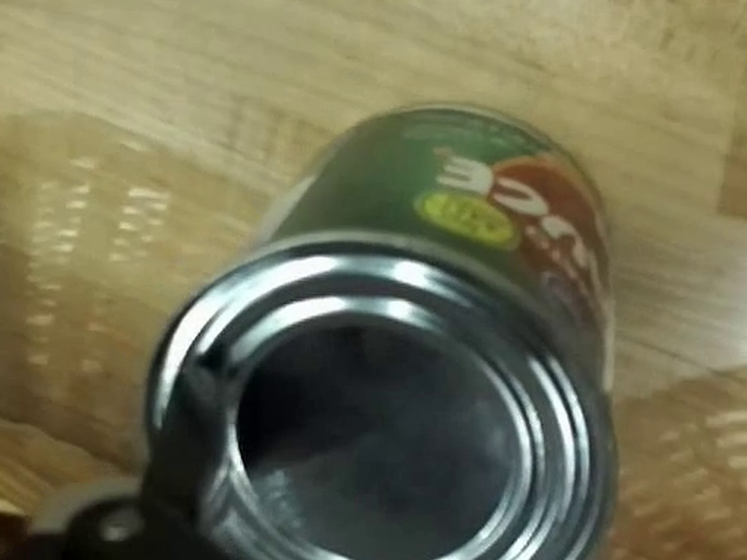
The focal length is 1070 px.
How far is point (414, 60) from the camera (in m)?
0.200
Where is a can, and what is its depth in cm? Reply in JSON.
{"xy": [398, 337], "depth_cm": 14.1}
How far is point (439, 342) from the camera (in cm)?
13.8
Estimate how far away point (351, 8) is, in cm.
20.0
